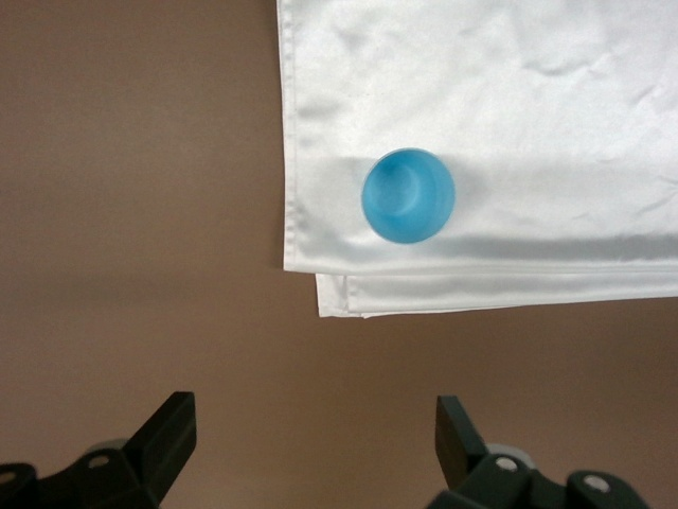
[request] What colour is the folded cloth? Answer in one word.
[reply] White
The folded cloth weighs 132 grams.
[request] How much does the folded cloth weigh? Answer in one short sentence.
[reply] The folded cloth weighs 132 grams.
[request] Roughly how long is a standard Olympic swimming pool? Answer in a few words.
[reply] About 50 metres
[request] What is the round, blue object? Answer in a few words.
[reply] A blue cup
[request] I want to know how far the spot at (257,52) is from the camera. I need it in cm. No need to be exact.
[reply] 38 centimetres
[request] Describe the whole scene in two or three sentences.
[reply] A blue cup sits on a folded white cloth, which lies on a plain brown surface. The cloth fills the upper right of the view. Two black gripper fingers reach in from the bottom corners.
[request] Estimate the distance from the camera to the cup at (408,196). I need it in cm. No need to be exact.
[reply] 39 centimetres
